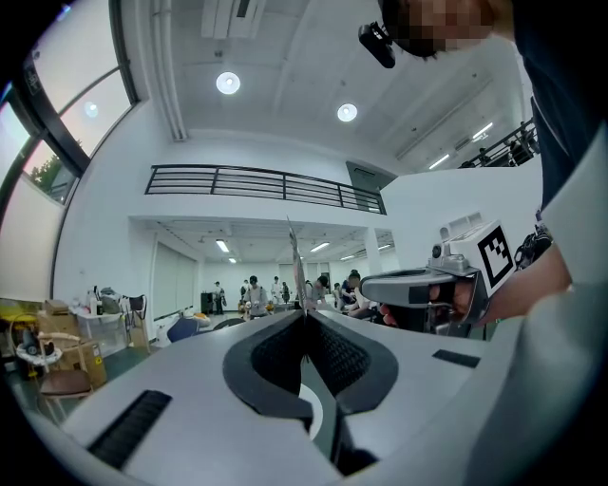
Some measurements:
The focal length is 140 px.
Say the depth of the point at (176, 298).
approx. 4.38 m
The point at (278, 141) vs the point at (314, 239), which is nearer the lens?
the point at (278, 141)
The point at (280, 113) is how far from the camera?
approx. 4.00 m
